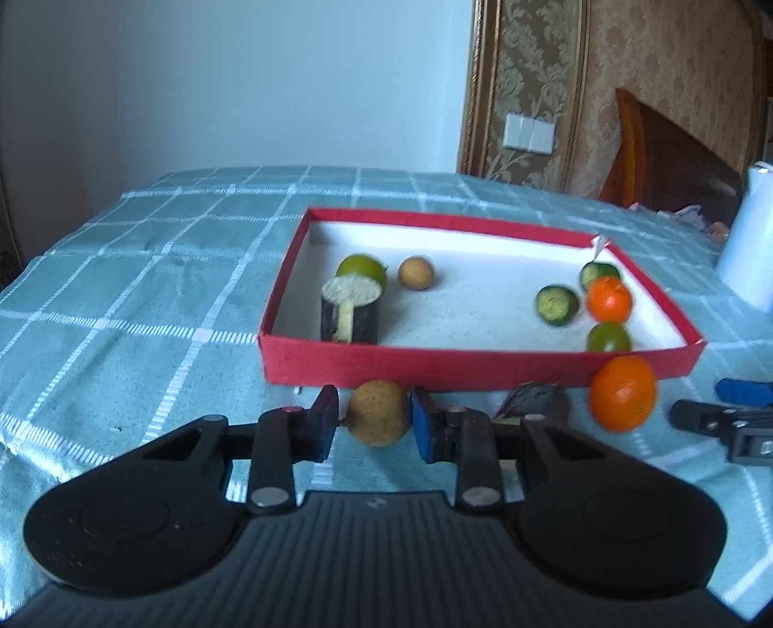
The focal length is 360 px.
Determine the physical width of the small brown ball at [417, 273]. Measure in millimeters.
Approximately 26 millimeters.
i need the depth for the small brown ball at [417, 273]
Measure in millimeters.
Approximately 254 millimeters.
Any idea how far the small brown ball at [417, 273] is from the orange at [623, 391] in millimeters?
Approximately 159 millimeters.
